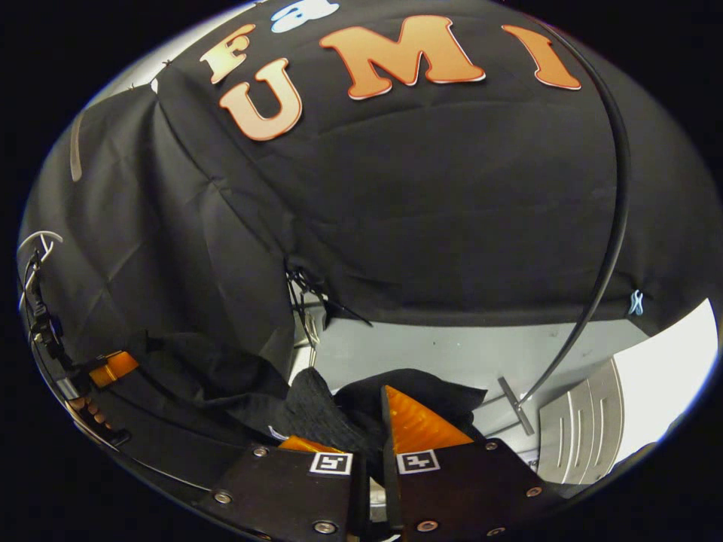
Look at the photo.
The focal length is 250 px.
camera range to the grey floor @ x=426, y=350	1.040m
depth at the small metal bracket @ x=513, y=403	0.672m
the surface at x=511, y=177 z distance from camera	0.555m
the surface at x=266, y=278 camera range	1.059m
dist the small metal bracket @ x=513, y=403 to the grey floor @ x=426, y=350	0.503m
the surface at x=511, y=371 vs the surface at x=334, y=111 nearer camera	the surface at x=334, y=111
